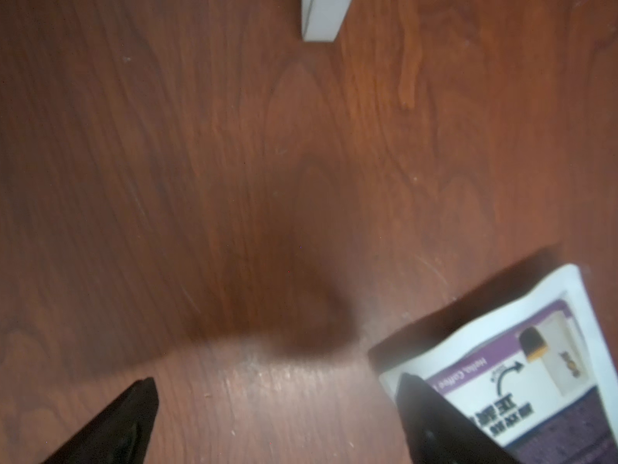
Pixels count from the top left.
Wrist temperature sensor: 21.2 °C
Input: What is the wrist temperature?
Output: 21.2 °C
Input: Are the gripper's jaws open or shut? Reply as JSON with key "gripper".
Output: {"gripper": "open"}
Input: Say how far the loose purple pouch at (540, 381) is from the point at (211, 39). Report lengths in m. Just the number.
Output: 0.202
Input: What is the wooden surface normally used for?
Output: Putting things on
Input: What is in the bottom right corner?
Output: A white and purple packet
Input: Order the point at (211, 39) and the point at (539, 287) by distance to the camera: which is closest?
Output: point at (211, 39)
